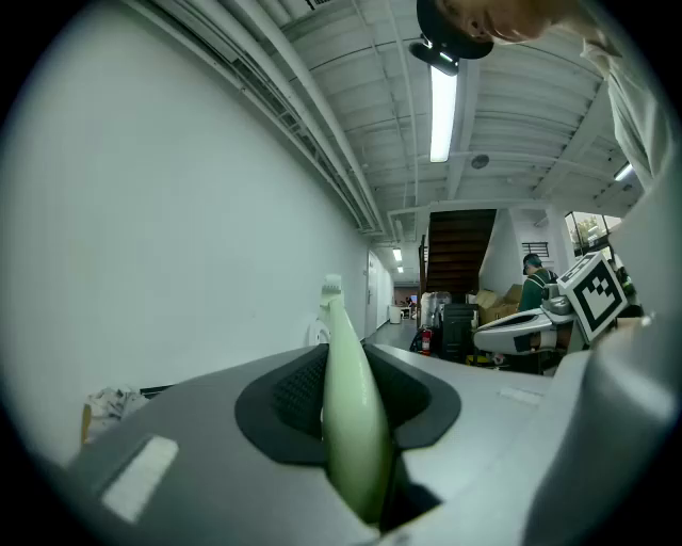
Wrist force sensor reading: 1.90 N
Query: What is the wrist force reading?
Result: The wrist force reading is 1.90 N.
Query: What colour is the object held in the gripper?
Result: It is pale green.
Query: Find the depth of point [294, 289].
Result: About 1.31 m from the camera.
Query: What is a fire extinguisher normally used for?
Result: It is used to put out small fires.
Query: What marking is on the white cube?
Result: Black-and-white square marker pattern
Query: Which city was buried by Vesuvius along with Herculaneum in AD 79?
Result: Pompeii was buried along with Herculaneum.
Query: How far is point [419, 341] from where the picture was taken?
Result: Roughly 2.33 m.
